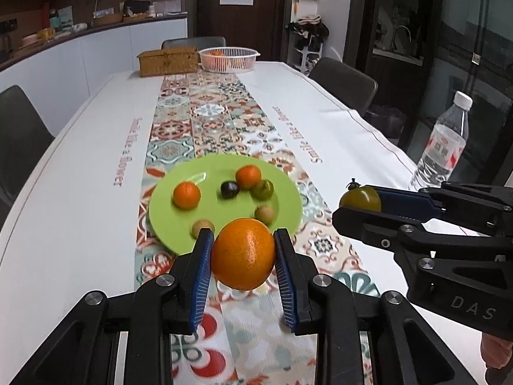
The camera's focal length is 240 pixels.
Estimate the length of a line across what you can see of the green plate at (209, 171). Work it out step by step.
Actual size ≈ 22.1 cm
Opposite edges: (149, 213), (296, 186)
Size in pixels = sqrt((296 - 149)^2 + (213 - 186)^2) = 149 px
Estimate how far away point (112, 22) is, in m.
1.466
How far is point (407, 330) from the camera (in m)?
0.050
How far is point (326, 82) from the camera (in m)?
0.840
